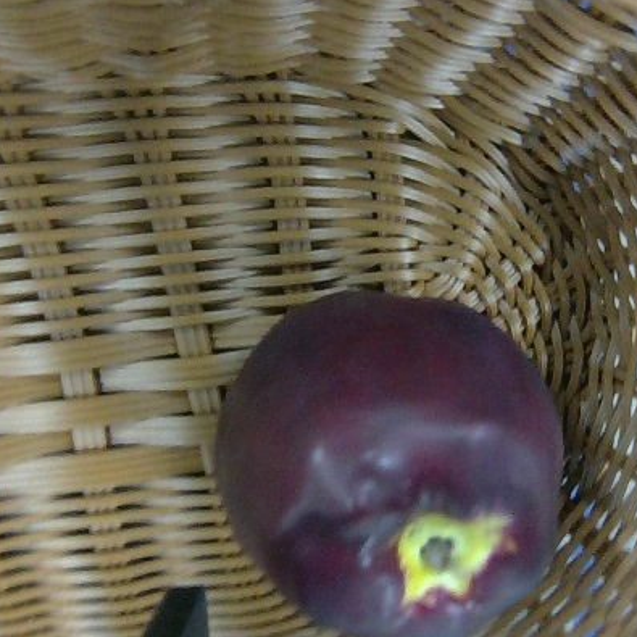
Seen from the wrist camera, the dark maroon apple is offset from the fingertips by 9 mm left.
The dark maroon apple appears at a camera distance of 142 mm.
